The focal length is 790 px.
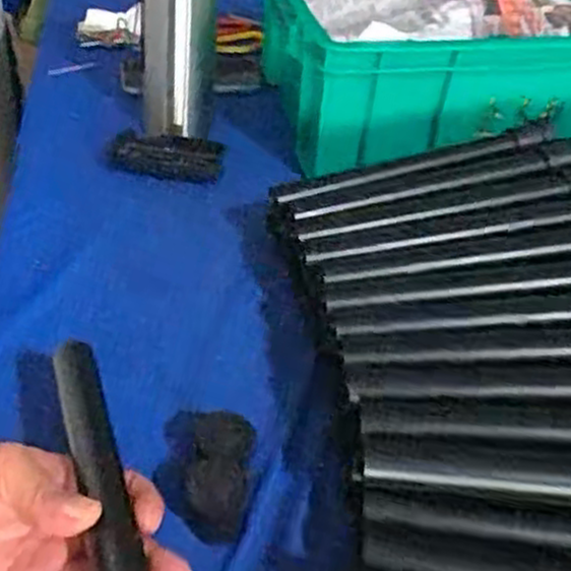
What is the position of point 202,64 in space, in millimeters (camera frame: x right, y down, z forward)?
(-85, -228, 789)

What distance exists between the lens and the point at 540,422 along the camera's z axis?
1.496 feet

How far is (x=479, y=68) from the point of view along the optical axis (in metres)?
0.695

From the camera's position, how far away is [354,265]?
559mm

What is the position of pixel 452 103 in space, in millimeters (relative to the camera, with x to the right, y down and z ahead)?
(150, -167, 726)

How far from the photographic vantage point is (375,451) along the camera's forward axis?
0.441m

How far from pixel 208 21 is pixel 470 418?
48.1 cm

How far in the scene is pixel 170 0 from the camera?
71.4 cm

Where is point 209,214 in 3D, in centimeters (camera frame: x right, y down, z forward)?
(-6.8, -6.4, 69.8)

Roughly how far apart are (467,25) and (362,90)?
13.1 centimetres

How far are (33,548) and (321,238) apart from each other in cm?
28.7

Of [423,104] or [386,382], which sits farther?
[423,104]

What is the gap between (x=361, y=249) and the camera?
0.573m

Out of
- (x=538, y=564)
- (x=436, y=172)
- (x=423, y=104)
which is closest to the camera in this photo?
(x=538, y=564)

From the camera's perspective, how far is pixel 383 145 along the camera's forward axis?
755 mm

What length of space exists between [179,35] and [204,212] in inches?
7.23

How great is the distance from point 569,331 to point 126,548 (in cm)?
28.8

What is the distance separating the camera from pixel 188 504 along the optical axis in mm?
467

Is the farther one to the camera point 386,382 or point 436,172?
point 436,172

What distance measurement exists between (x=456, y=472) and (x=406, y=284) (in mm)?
146

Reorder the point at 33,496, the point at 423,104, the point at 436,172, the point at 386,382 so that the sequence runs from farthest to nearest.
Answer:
the point at 423,104, the point at 436,172, the point at 386,382, the point at 33,496

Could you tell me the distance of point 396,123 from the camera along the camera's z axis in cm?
73.7

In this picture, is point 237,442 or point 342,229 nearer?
point 237,442
